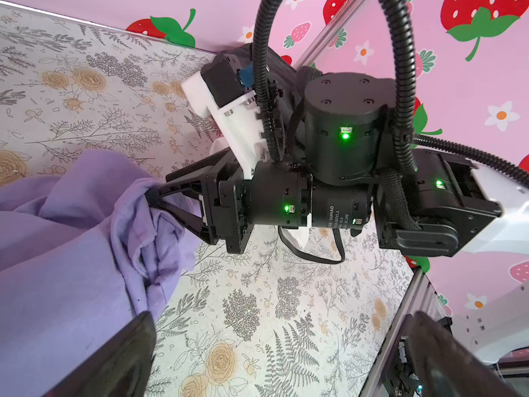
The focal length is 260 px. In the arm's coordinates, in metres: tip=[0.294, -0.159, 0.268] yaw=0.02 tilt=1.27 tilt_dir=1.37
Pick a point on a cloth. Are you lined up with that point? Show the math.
Cloth: pixel (21, 330)
Going straight down, the gripper lands at: (123, 389)
Gap right in the picture ≈ -0.090 m
Gap up in the picture ≈ 0.021 m
Picture right, in the arm's axes = (cos(yaw), sin(yaw)) = (cos(0.02), sin(0.02)) = (1.000, 0.020)
Picture up, in the arm's axes = (-sin(yaw), cos(yaw)) = (-0.020, 1.000)
Move = gap right × picture right + gap up × picture up = -0.090 × (1.000, 0.020) + 0.021 × (-0.020, 1.000) = (-0.090, 0.019) m
New position = tip + move = (0.294, -0.159) + (-0.090, 0.019) = (0.204, -0.140) m
Length of the move = √((-0.090)² + 0.019²) = 0.092 m
Lined up (within 0.02 m)? 0.092 ≥ 0.02, so no
